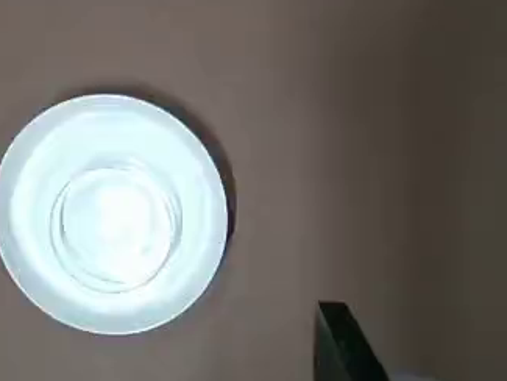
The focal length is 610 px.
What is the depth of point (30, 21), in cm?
48.0
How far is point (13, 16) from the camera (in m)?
0.482
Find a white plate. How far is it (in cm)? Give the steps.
Position in the image: (109, 192)
Edges: (110, 96), (110, 333)
Size in pixels = 333 − 96 = 237 px
Physical size ≈ 18.4 cm
Depth = focal length × physical size ÷ size in pixels = 610 × 18.4 ÷ 237 = 47.4 cm
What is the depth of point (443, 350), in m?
0.443
